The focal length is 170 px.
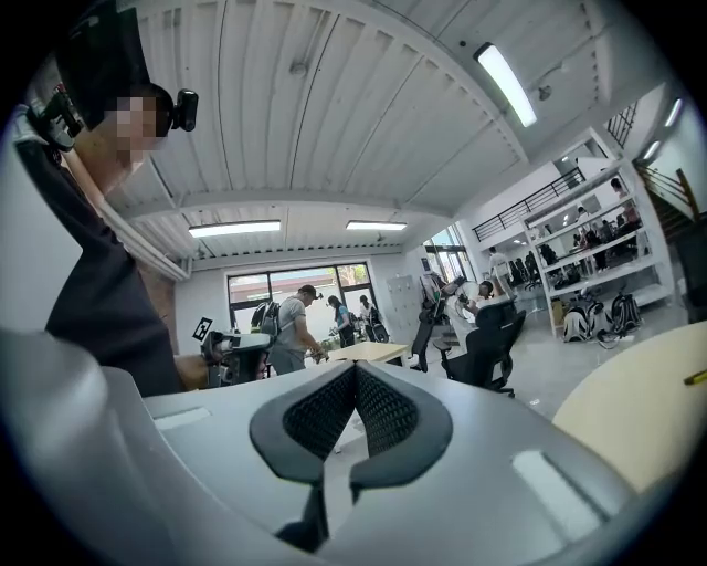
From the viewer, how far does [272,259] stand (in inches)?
133.55

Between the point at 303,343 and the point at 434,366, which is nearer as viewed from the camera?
the point at 303,343

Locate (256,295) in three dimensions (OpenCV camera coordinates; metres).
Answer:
(-2.221, 0.408, 3.384)

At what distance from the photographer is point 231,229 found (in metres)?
1.766

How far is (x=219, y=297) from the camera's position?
288.0cm

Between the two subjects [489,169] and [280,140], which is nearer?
[280,140]

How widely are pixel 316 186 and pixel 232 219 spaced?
1340 mm

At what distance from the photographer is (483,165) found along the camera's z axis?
2.029 metres

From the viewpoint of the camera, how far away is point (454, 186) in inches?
100.29

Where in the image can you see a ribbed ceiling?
(331, 111)

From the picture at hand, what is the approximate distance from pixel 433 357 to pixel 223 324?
165.19 inches

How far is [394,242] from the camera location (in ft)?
15.708

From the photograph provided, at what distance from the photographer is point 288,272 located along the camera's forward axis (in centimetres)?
380.6

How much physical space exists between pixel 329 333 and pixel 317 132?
3741 mm

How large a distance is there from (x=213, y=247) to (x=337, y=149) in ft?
9.052

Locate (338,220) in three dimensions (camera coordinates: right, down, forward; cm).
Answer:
(-32.4, -104.5, 295.1)

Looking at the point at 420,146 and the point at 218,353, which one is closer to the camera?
the point at 218,353

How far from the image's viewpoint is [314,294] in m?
1.828
